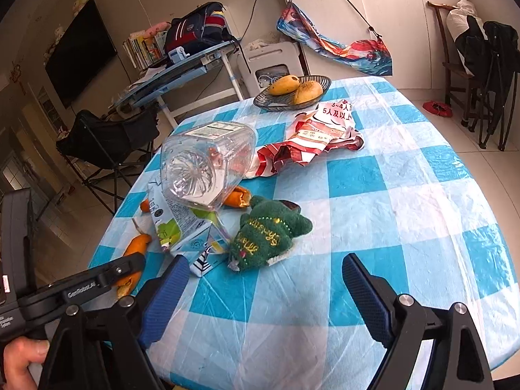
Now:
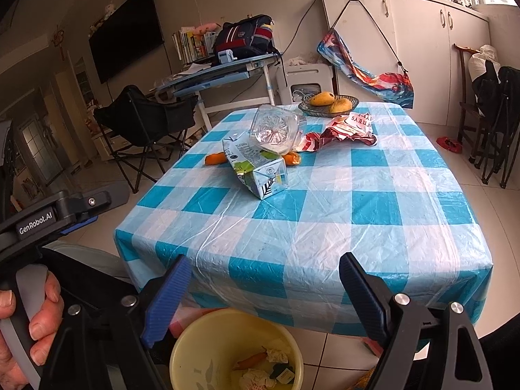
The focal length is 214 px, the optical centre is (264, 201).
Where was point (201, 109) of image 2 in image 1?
[166, 115]
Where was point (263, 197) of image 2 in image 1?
[202, 274]
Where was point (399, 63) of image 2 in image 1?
[370, 28]
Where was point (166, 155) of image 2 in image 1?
[141, 169]
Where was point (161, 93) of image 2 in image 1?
[123, 106]
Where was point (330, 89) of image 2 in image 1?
[298, 68]
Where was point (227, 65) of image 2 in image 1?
[180, 63]
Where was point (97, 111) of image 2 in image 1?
[59, 143]
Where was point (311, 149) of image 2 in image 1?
[267, 173]
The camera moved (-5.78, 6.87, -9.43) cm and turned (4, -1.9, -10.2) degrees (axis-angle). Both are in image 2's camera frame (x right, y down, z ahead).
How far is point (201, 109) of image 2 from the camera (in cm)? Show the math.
Same point in image 1: (166, 115)
Lens distortion: too large to triangulate
Depth by eye ~ 152.1 cm
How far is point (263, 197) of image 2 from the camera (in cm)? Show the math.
Same point in image 1: (202, 274)
Lens distortion: too large to triangulate
Depth by eye ~ 26.1 cm
